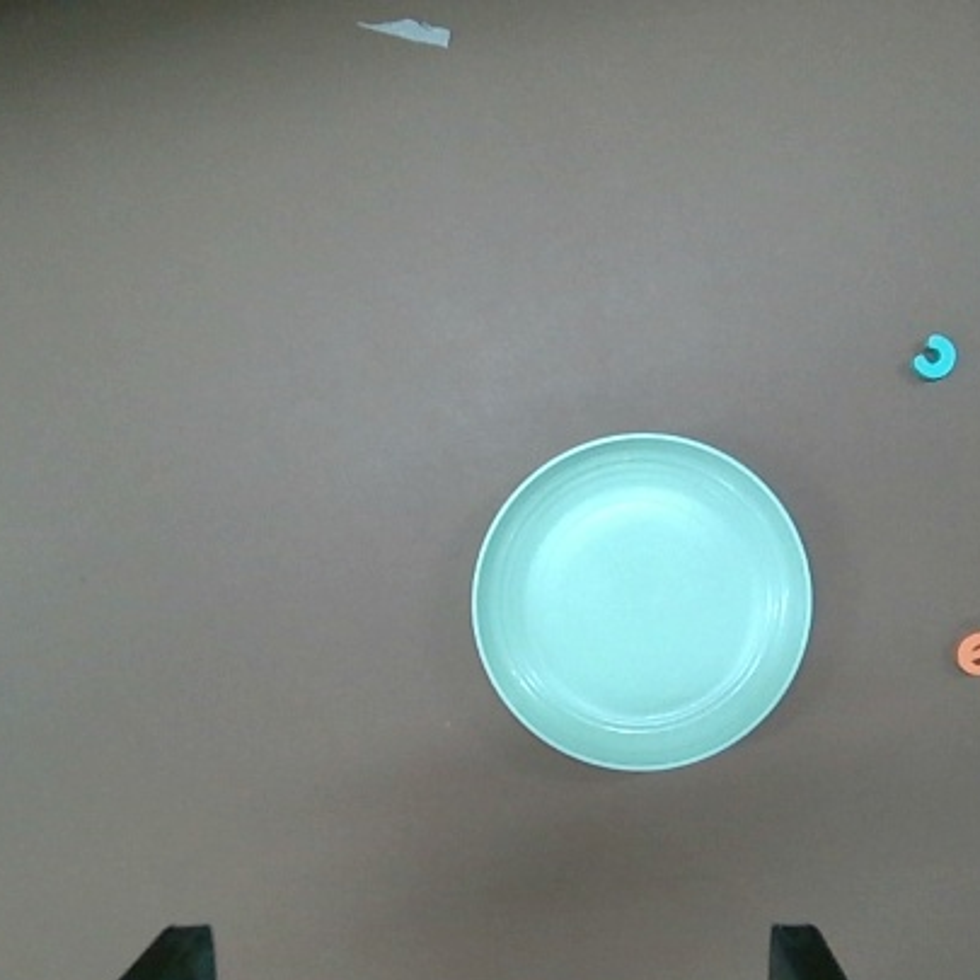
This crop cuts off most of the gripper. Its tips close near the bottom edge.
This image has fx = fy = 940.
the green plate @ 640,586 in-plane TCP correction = Right 61 millimeters, up 30 millimeters.
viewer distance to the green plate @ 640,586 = 562 millimeters.
